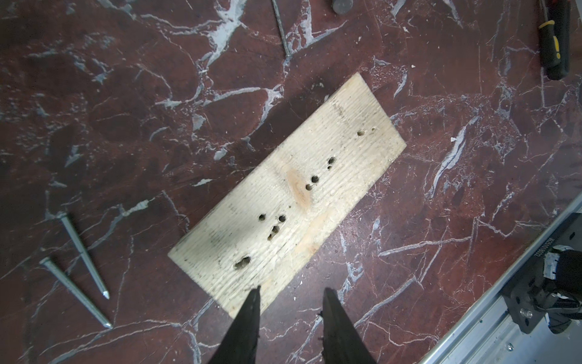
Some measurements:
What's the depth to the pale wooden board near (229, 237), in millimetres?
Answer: 149 millimetres
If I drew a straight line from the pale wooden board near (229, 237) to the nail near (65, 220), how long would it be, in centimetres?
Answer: 12.2 centimetres
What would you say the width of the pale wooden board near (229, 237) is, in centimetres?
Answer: 7.8 centimetres
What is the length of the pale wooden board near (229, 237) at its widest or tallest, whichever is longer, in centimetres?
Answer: 19.9 centimetres
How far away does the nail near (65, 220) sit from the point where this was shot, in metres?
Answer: 0.150 metres
